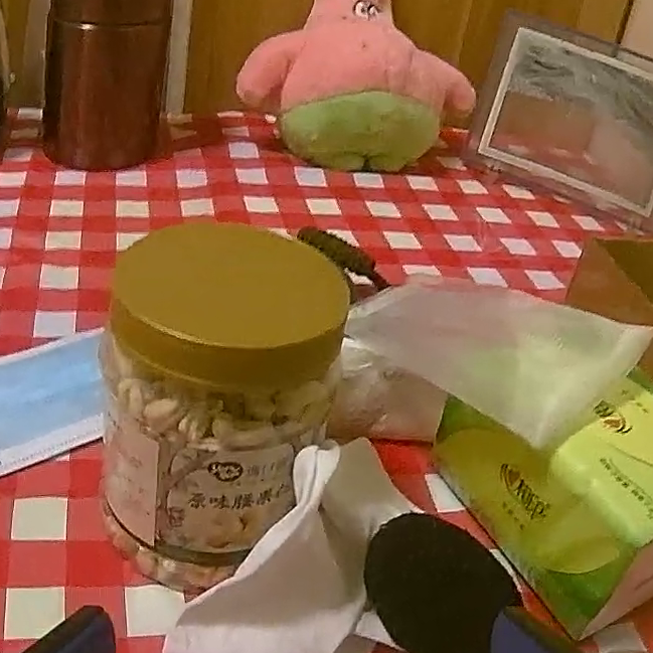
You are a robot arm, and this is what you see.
Someone wants to drag the blue face mask at pixel (14, 411) to the round-lidded jar at pixel (226, 319). Do they drag it right or left in the picture? right
The pink star plush toy at pixel (355, 97) is where the blue face mask at pixel (14, 411) needs to go. Does it have to move closer to the camera or farther from the camera? farther
To get to the blue face mask at pixel (14, 411) in this view, which way must the white cloth at pixel (272, 646) slide, left or right? left
in this photo, which way does the blue face mask at pixel (14, 411) have to slide to end up at the pink star plush toy at pixel (355, 97): right or left? right
Compared with 6 cm, is the round-lidded jar at pixel (226, 319) narrower? Reply YES or NO. NO
